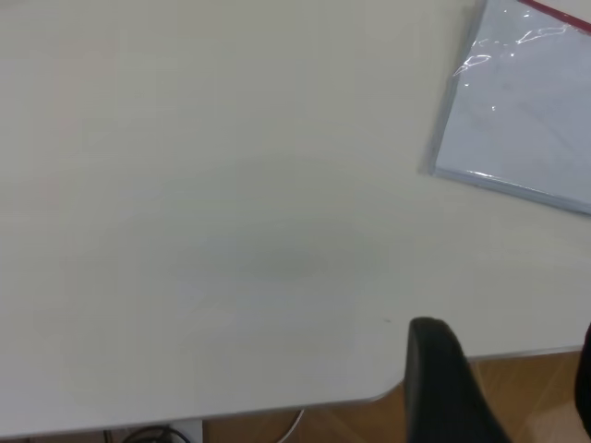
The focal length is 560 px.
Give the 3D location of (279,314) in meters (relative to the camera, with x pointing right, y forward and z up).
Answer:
(-0.019, 0.479, -0.073)

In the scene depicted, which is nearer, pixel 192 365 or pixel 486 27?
pixel 192 365

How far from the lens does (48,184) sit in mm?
523

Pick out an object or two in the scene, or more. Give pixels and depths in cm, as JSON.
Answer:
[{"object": "bag", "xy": [527, 121], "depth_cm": 56.5}]

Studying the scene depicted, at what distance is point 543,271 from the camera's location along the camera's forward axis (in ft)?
1.653

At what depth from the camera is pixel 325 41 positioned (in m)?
0.604

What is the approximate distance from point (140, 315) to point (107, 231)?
86 millimetres

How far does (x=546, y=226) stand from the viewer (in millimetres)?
522

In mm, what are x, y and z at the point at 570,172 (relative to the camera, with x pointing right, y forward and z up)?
(255, 542, 53)

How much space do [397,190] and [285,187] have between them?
0.105 meters

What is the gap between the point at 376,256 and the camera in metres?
0.505

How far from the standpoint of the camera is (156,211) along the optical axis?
515 millimetres

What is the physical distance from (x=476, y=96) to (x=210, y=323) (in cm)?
34.7

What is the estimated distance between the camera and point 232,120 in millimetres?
559

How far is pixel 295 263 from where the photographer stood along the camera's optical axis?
1.638 ft

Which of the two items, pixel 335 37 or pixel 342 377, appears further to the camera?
pixel 335 37

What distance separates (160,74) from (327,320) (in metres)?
0.305
